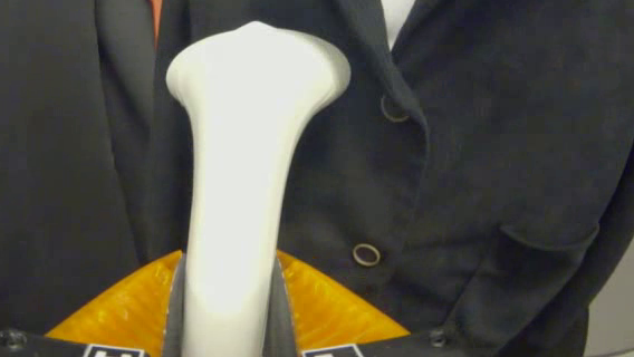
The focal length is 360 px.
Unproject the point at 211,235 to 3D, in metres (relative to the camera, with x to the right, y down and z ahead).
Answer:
(-0.036, 0.025, 0.124)

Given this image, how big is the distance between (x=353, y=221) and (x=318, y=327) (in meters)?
0.176

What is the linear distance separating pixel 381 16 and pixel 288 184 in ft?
0.517

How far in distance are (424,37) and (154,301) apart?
217 millimetres

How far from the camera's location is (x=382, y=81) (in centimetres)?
21.3

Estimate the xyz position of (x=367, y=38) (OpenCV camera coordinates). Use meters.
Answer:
(0.034, -0.094, 0.202)

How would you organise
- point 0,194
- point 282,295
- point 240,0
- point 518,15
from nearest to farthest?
1. point 282,295
2. point 518,15
3. point 240,0
4. point 0,194

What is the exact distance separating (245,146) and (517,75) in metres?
0.181

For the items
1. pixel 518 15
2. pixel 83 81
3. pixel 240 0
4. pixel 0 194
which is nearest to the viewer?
pixel 518 15

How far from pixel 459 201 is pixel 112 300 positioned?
0.735 ft

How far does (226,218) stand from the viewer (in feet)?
0.415

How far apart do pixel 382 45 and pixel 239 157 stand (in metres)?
0.129

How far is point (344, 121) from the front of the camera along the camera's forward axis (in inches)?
9.74

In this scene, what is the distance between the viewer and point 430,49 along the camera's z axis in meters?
0.209

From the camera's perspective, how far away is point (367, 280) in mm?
285

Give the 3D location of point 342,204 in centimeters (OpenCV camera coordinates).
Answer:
(1.9, 2.3, 27.3)

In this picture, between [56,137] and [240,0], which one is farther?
[56,137]

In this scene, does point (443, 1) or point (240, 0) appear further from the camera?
point (240, 0)

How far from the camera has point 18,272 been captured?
63.6cm

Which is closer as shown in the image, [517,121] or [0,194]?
[517,121]

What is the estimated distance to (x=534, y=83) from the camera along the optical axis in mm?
196

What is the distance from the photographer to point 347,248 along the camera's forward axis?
0.933ft

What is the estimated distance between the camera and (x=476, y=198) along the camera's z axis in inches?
9.50
